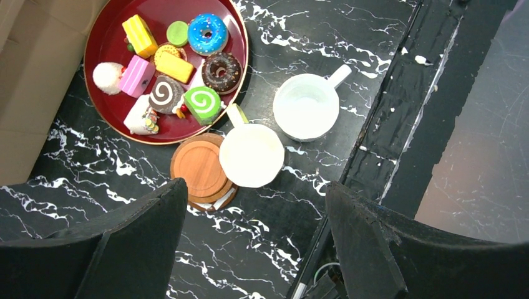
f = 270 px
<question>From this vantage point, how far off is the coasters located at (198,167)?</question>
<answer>0.427 m</answer>
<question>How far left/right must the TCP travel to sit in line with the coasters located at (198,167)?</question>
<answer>left by 0.095 m</answer>
